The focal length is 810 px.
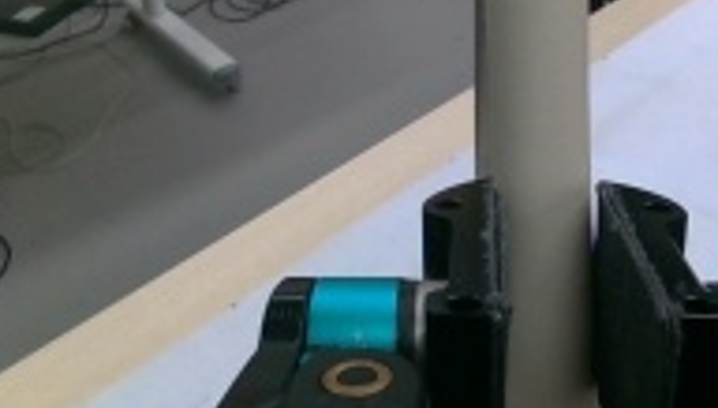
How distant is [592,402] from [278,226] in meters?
0.480

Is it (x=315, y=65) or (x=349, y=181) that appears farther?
(x=315, y=65)

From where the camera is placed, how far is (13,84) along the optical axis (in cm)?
201.5

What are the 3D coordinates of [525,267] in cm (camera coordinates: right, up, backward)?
(2.0, -0.8, -9.5)

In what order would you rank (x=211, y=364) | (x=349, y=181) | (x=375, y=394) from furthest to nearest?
(x=349, y=181)
(x=211, y=364)
(x=375, y=394)

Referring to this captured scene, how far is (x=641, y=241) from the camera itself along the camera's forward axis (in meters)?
0.086

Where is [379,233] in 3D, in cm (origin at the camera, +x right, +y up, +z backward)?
(1.6, -2.0, -55.1)

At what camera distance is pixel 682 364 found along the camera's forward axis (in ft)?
0.233

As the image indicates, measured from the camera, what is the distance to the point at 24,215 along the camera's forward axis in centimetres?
163.8

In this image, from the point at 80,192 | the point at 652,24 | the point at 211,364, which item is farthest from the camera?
the point at 80,192

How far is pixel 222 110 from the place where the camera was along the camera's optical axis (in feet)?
6.129

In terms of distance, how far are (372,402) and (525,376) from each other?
0.036m

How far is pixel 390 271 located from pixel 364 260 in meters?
0.022

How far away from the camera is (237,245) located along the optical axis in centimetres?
55.8

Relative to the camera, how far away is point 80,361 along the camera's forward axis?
49.8cm

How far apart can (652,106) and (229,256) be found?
1.165 feet

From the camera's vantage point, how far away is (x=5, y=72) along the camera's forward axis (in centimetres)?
205.8

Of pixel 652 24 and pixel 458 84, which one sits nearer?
pixel 652 24

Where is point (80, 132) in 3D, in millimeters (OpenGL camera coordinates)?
(-588, 152, -1839)

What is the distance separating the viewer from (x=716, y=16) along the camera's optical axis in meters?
0.753

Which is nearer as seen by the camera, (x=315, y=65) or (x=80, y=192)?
(x=80, y=192)

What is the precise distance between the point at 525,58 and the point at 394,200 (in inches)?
19.21

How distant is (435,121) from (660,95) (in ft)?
0.623
